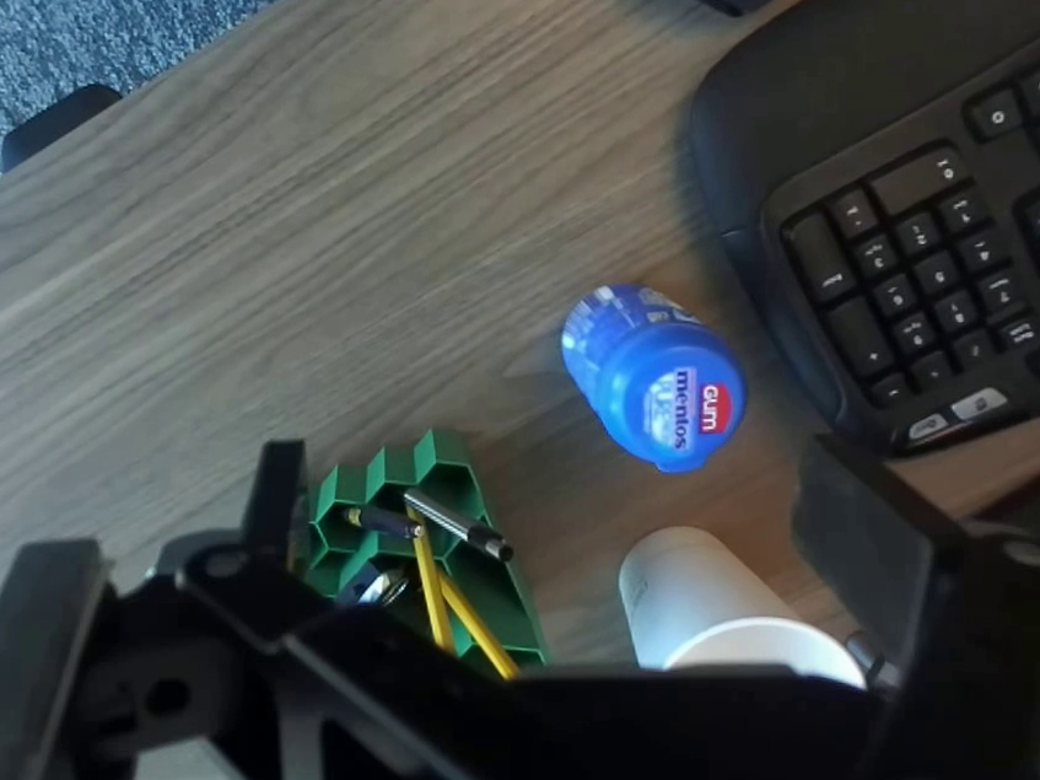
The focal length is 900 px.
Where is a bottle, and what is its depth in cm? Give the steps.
Position in the image: (652, 378)
Endpoints: (601, 423), (701, 323)
Size in the image = sqrt((701 - 601)**2 + (423 - 323)**2) = 141 px
Real size ~ 5.4 cm
Depth = focal length * real size / size in the image = 900 * 5.4 / 141 = 34.5 cm
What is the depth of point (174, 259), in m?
0.424
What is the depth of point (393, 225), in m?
0.420
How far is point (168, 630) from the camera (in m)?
0.111
